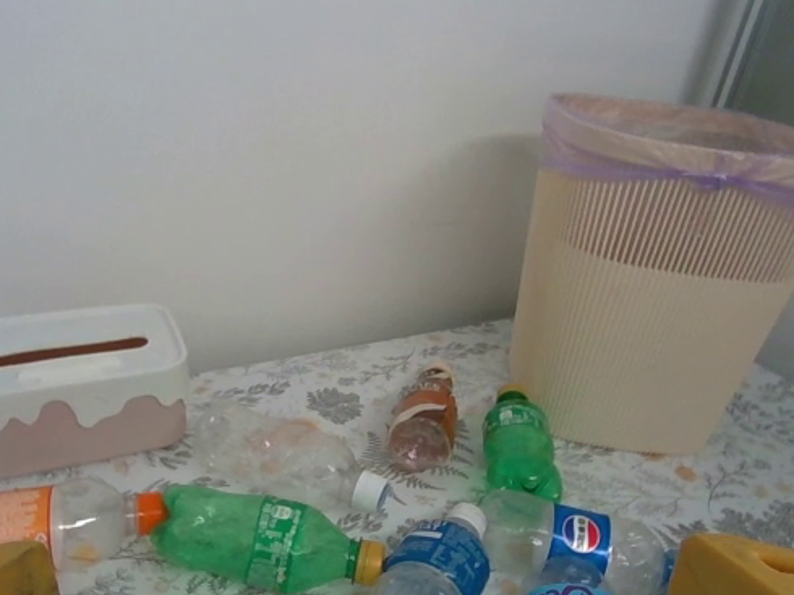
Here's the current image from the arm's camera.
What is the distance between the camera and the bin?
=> About 525 millimeters.
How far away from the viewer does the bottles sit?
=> About 427 millimeters.
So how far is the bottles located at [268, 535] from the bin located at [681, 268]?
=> About 392 millimeters.
